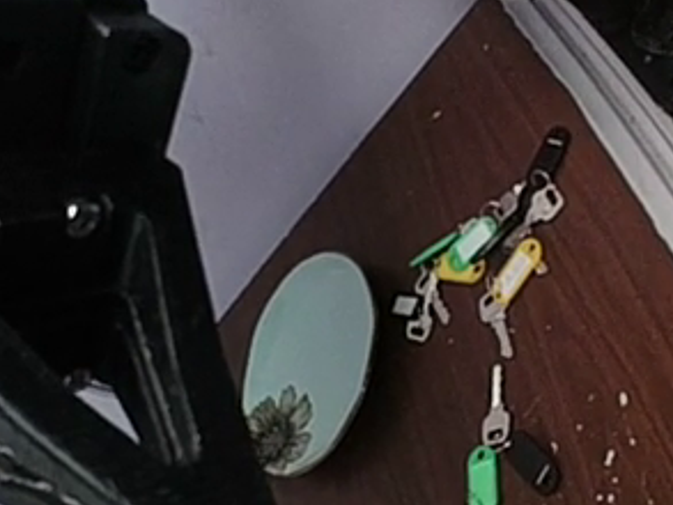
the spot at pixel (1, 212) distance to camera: 0.112 metres
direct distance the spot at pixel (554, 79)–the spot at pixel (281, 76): 0.277 metres
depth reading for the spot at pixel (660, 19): 0.445 metres
